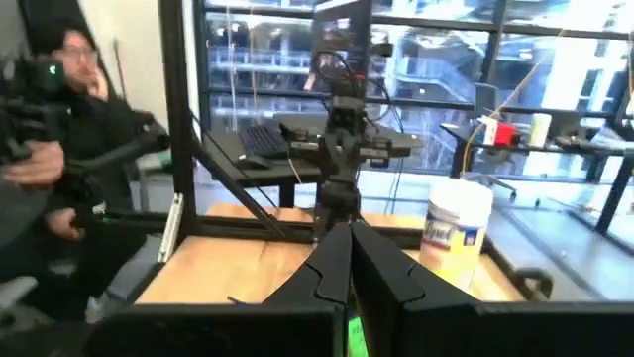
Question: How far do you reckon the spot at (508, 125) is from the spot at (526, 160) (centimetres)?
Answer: 149.9cm

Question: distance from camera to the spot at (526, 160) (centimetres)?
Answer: Approximately 368.6cm.

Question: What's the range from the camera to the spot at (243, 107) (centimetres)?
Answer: 352.1cm from the camera.

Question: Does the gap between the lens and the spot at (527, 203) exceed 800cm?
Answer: No

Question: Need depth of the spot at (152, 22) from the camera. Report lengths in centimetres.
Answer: It's 286.0cm away.

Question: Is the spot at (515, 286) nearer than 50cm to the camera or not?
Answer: No

